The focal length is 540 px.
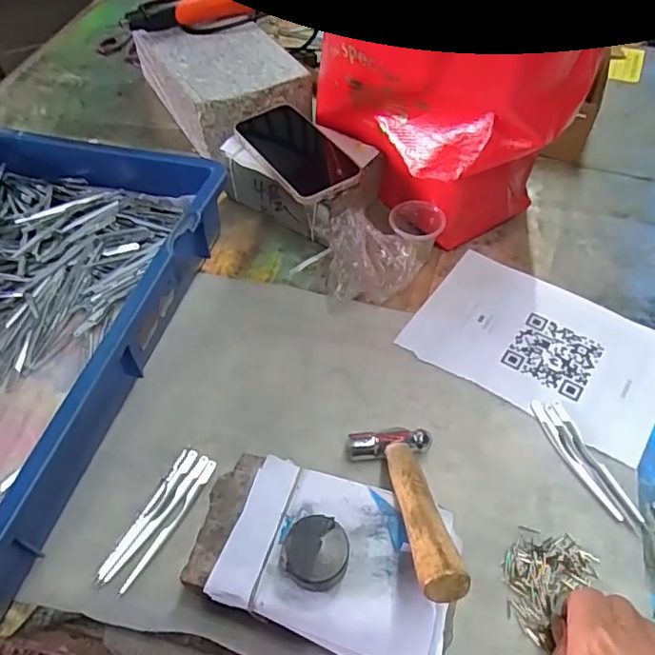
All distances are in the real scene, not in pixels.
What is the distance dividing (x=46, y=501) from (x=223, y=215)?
1.079ft

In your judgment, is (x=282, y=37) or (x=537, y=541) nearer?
(x=537, y=541)

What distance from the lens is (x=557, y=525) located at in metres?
0.38

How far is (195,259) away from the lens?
19.70 inches

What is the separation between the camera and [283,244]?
1.795 feet

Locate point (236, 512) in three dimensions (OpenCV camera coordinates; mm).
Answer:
(-59, 119, 345)

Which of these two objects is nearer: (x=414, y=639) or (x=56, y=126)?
(x=414, y=639)

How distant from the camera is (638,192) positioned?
59.0 centimetres

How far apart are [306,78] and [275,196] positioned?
155 millimetres

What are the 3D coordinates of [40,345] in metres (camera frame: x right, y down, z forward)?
(-0.248, 0.015, 0.463)

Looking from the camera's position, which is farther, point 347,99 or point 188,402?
point 347,99

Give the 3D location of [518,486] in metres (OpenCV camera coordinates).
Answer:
(0.141, 0.117, 0.395)

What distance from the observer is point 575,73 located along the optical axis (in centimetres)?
42.1

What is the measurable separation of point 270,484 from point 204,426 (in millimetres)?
96

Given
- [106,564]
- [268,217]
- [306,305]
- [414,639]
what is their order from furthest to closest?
1. [268,217]
2. [306,305]
3. [106,564]
4. [414,639]

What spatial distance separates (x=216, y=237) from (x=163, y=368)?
0.536 feet

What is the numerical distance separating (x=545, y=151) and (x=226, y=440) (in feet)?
1.59

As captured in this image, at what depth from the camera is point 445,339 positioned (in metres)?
0.47

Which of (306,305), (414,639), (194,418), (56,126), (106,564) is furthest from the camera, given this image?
(56,126)

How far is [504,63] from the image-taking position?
15.24 inches

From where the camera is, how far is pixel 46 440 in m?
0.34

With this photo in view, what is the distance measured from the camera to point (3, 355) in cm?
45.4

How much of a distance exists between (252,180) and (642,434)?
0.41m
